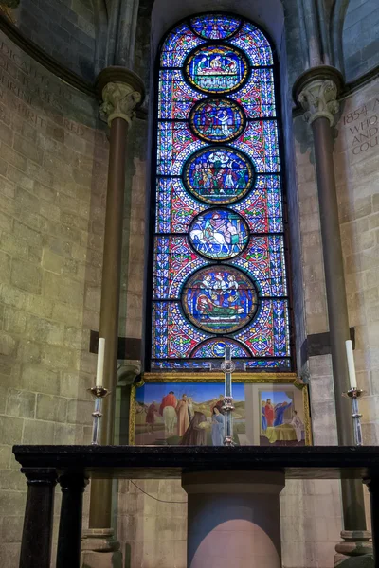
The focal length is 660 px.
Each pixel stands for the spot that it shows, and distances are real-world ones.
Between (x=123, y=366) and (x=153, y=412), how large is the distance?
71 cm

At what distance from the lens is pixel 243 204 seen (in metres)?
10.2

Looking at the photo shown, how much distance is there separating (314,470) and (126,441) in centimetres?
410

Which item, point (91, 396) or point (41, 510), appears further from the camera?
point (91, 396)

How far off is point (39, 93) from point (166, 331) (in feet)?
12.3

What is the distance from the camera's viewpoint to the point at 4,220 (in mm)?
7898

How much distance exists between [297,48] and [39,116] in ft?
13.7

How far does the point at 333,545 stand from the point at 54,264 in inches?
190

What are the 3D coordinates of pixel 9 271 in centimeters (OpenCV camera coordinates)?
(-213, -15, 778)

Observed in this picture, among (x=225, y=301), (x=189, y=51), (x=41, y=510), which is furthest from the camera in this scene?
(x=189, y=51)

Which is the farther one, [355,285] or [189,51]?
[189,51]

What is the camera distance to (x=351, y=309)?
27.8ft

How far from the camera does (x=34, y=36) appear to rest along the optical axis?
923cm

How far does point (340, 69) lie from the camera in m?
9.70

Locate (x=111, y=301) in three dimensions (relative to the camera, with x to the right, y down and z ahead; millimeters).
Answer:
(-983, 220, 8305)

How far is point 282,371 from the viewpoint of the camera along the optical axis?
30.0 feet

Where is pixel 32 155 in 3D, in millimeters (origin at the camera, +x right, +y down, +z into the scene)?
(-2042, -1672, 8602)

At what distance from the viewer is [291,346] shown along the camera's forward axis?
30.6 ft

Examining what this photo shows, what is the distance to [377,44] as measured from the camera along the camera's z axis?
943cm

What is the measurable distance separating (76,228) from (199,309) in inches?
84.0

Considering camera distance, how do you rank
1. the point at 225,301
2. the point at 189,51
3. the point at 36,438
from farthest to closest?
the point at 189,51
the point at 225,301
the point at 36,438

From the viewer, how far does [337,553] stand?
24.8ft

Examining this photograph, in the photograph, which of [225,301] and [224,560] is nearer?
[224,560]
